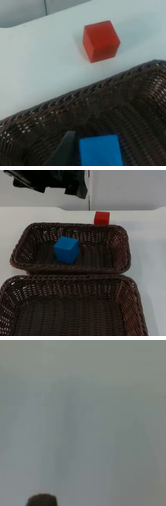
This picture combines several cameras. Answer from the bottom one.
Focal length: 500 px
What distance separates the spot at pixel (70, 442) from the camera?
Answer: 49.8 cm
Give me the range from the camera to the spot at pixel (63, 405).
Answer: 51.7 cm
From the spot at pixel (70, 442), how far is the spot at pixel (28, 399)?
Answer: 6.7 cm
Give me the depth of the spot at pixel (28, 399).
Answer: 52.0 cm
